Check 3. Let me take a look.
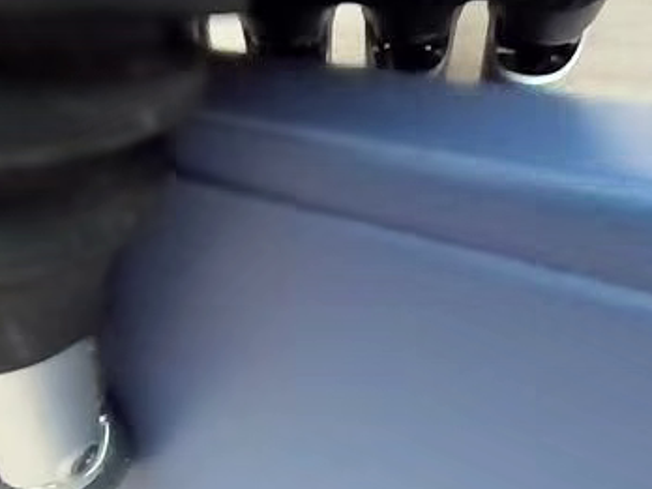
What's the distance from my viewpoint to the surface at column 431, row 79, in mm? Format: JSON {"answer_mm": 82}
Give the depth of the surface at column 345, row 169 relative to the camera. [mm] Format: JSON {"answer_mm": 69}
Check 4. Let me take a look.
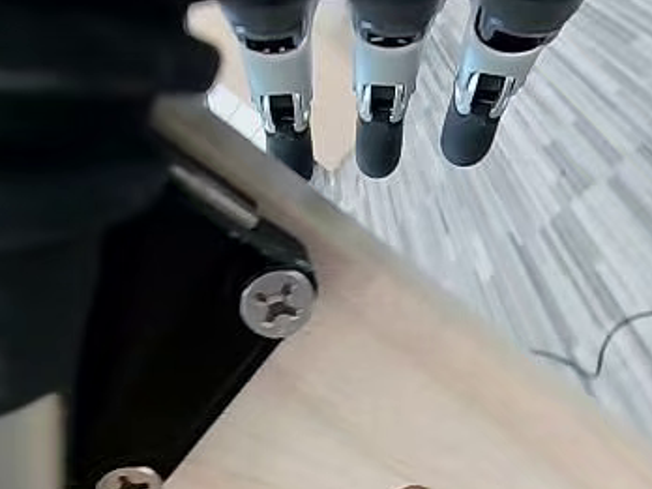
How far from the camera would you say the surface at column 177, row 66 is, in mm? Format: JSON {"answer_mm": 58}
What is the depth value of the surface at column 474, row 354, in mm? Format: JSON {"answer_mm": 106}
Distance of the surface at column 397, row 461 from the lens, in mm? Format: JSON {"answer_mm": 111}
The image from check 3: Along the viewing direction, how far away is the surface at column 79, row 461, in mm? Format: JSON {"answer_mm": 115}
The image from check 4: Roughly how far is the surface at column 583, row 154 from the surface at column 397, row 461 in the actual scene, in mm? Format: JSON {"answer_mm": 1286}
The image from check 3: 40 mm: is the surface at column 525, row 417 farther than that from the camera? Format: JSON {"answer": true}
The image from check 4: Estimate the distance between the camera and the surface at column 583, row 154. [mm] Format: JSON {"answer_mm": 1278}
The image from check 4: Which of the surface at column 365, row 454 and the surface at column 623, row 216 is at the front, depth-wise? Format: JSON {"answer": "surface at column 365, row 454"}
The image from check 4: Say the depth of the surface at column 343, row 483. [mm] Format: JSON {"answer_mm": 110}
